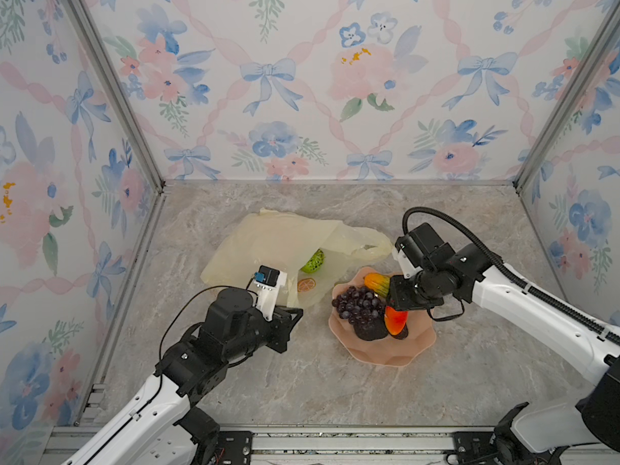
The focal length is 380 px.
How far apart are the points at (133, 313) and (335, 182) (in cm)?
71.6
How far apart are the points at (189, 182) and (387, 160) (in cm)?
65.6
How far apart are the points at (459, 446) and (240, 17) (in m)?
1.049
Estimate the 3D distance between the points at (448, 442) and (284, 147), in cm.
88.0
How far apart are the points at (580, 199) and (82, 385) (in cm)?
133.4
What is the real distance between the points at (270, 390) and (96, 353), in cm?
45.4
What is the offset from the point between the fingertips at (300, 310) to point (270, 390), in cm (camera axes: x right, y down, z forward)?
-7.0, 19.3, 7.0
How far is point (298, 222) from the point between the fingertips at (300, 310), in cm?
22.7
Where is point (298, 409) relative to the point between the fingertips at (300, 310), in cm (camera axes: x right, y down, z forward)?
-0.7, 22.3, 4.4
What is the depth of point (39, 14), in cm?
75.5
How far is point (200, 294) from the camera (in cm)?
64.1
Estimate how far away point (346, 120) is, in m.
1.109
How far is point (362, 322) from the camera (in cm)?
86.5
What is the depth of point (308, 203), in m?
1.198
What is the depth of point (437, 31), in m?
0.920
